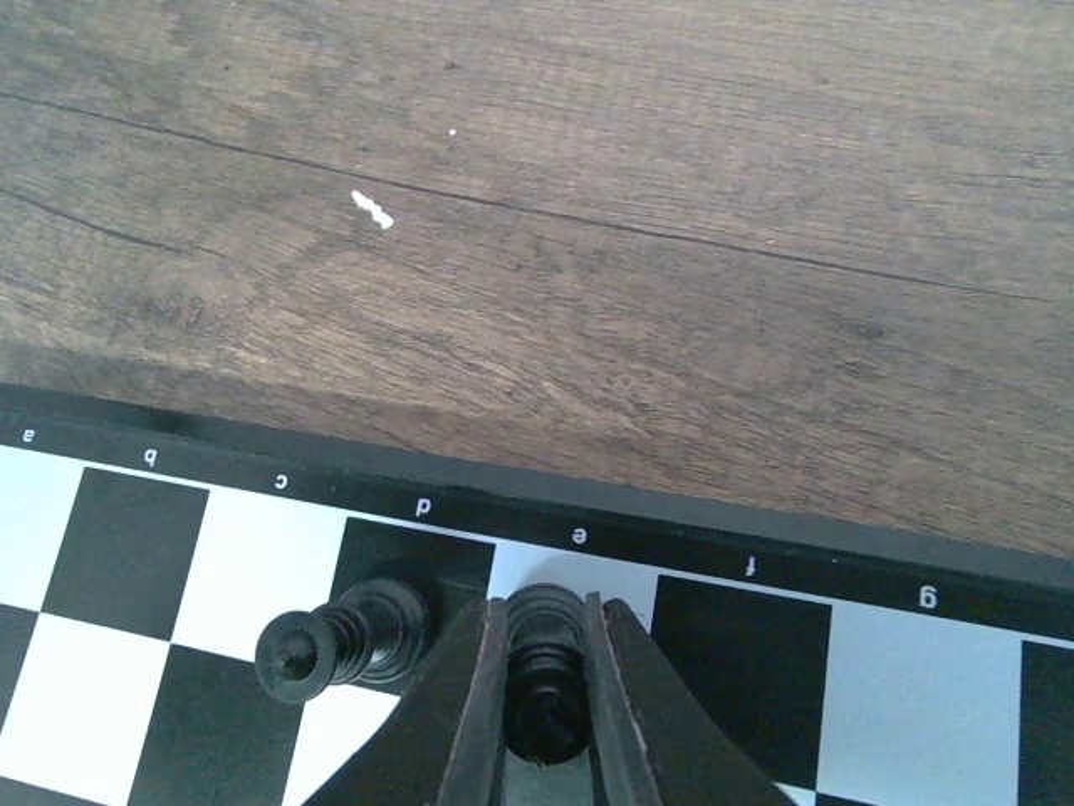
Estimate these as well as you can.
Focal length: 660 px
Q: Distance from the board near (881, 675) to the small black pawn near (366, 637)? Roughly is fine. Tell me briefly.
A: Just about 9 cm.
